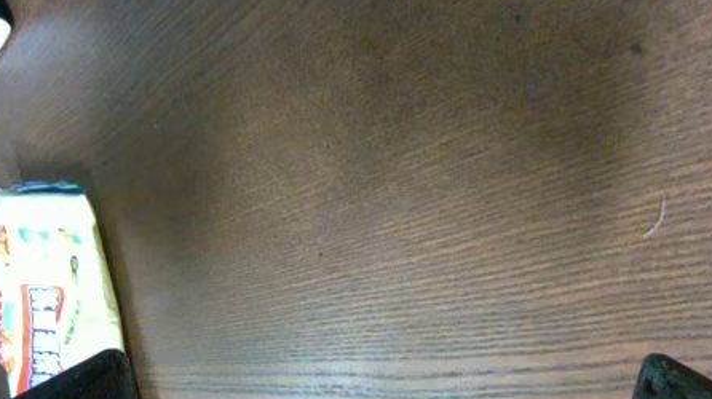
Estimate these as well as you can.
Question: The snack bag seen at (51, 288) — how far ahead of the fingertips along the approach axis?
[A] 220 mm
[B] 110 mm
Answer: A

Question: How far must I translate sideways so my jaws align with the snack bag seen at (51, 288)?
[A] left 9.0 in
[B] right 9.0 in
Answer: A

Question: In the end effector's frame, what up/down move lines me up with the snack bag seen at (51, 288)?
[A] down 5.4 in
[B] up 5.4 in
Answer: A

